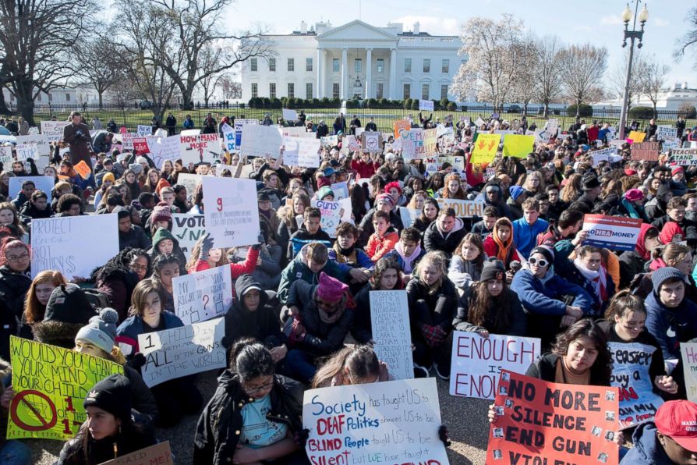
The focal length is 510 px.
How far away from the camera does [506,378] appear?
354 centimetres

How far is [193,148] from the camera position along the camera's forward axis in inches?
574

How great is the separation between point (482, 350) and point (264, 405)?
230 centimetres

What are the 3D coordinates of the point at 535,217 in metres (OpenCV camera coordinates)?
(2.51, -0.21, 6.89)

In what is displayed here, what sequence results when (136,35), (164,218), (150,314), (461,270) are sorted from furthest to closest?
1. (136,35)
2. (164,218)
3. (461,270)
4. (150,314)

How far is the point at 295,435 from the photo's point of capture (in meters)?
3.46

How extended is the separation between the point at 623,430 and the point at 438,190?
6045mm

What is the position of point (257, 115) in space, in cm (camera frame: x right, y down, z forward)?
(-760, -976, 4290)

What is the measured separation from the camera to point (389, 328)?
201 inches

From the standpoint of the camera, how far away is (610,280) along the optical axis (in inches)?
238

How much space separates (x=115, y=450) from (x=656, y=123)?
41762 mm

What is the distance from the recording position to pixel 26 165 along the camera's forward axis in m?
12.3

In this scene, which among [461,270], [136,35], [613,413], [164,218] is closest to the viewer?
[613,413]

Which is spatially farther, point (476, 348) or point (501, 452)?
point (476, 348)

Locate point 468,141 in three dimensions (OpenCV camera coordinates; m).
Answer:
(5.33, -4.02, 22.66)

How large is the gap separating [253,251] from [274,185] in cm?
363

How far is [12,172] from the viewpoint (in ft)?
38.6

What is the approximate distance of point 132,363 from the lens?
4.17m

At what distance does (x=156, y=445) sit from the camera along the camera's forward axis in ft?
10.1

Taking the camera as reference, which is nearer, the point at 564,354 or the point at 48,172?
the point at 564,354

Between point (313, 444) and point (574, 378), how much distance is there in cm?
191

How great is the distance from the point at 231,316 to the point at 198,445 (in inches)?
73.3

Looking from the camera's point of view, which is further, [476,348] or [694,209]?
[694,209]
